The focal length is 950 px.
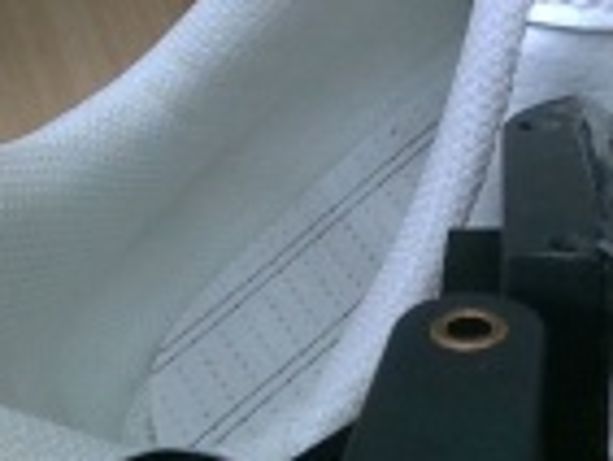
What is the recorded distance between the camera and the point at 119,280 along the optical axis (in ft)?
0.476

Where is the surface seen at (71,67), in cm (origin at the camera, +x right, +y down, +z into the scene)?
(-6.4, -4.7, 28.5)

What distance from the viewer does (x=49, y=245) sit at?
13.0 cm

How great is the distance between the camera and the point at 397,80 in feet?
0.488

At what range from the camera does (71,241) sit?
133mm

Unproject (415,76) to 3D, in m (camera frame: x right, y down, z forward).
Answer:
(0.017, -0.024, 0.148)

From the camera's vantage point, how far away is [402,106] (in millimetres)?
151

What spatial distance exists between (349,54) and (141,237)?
0.040m

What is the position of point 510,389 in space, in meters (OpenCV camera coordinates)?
(0.014, 0.011, 0.063)

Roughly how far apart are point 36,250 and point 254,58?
1.57 inches

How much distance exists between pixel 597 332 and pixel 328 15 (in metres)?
0.079

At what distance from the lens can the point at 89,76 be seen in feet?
0.920

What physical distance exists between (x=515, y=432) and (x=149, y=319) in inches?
4.00

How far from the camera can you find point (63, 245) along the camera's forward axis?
0.434 ft

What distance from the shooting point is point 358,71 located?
14.5 cm

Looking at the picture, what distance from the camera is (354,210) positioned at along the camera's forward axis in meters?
0.152
